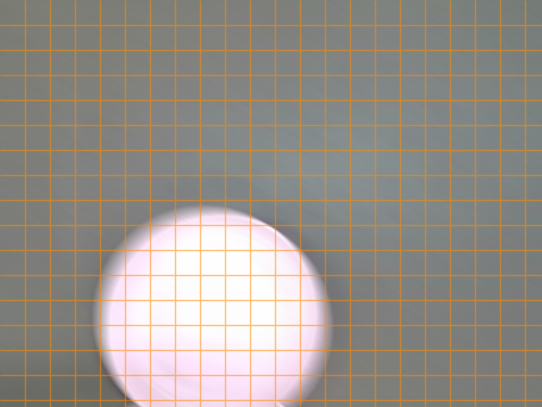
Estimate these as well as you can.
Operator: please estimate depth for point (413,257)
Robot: ~629 mm
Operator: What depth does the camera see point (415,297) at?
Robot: ~627 mm
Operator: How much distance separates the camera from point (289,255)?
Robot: ~601 mm
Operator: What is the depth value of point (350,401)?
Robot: ~614 mm
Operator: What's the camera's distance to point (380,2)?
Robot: ~643 mm
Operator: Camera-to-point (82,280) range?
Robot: ~602 mm
